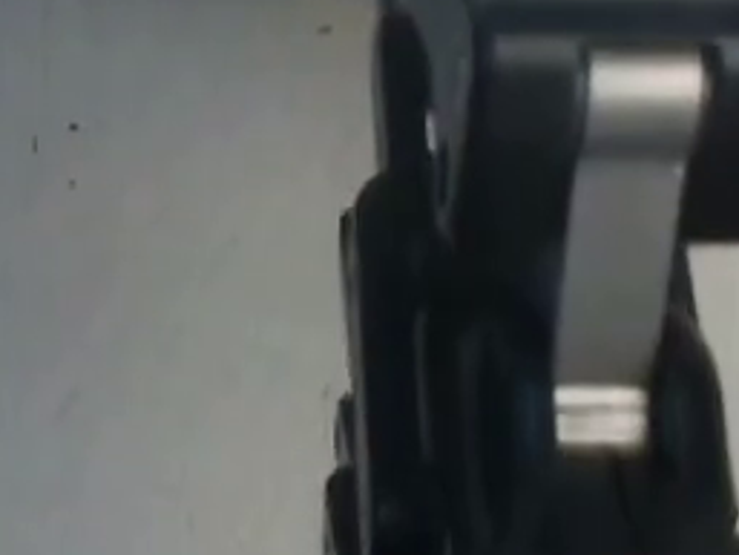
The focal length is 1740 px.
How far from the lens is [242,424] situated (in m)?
0.557

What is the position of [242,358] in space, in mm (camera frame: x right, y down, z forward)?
(-40, 25, 552)

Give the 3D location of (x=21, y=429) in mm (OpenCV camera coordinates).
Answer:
(-111, 49, 550)

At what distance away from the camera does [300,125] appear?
538 mm

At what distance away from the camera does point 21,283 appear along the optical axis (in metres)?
0.540

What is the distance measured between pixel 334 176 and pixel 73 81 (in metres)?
0.085

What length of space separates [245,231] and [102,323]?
0.054 m

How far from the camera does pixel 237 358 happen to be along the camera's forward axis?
55.2cm

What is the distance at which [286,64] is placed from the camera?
53.3 centimetres

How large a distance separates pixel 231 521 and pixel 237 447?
0.084 feet

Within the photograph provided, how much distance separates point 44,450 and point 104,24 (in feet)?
0.448

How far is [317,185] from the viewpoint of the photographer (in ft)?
1.780

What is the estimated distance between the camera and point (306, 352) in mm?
554

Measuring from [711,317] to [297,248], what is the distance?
133mm

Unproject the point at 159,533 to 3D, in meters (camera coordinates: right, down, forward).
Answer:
(-0.068, 0.083, 0.563)

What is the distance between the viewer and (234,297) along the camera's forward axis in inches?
21.57

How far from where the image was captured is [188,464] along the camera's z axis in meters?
0.559
